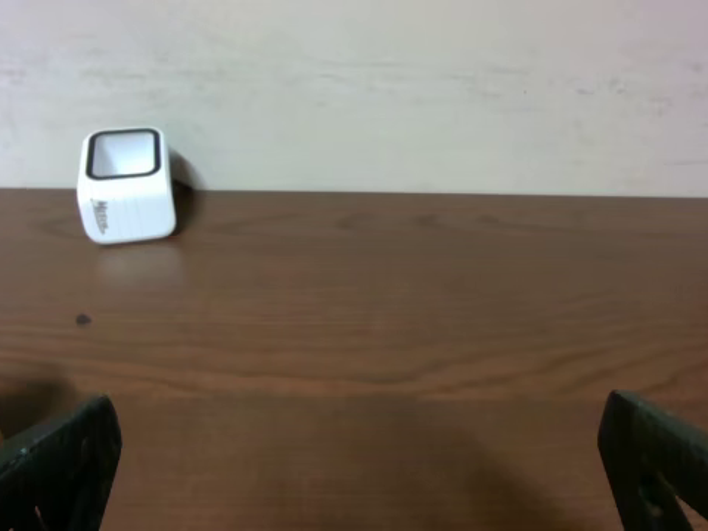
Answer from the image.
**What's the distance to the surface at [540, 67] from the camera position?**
52.9 cm

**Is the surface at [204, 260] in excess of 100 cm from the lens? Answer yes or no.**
no

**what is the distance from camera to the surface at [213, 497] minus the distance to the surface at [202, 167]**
-33.9 cm

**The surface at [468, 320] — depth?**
38.8 cm

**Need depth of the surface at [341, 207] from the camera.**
57.0 cm

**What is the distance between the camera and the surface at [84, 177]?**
46.2 cm

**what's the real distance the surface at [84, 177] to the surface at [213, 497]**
34.9 cm

